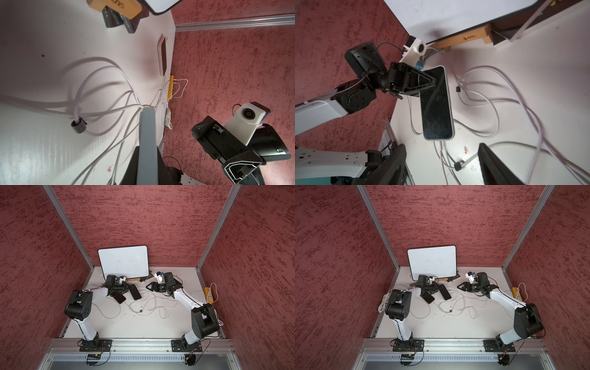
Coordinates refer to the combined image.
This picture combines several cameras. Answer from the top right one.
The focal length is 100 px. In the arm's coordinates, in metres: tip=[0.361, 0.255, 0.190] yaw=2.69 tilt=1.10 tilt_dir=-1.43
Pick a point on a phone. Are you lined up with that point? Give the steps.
Phone: at (435, 103)
Going straight down, the gripper lands at: (505, 142)
Error right in the picture: about -0.091 m
Error up in the picture: about 0.070 m
Picture right, in the arm's axes = (cos(yaw), sin(yaw)) = (cos(2.69), sin(2.69)) = (-0.900, 0.436)
Picture up, in the arm's axes = (-sin(yaw), cos(yaw)) = (-0.436, -0.900)
Move = error right * picture right + error up * picture up = -0.091 * (-0.900, 0.436) + 0.070 * (-0.436, -0.900) = (0.051, -0.103) m
Target = tip + move = (0.361, 0.255) + (0.051, -0.103) = (0.412, 0.152) m
Length of the move = sqrt(0.051^2 + (-0.103)^2) = 0.115 m
Lined up (within 0.02 m)? 0.115 >= 0.02, so no
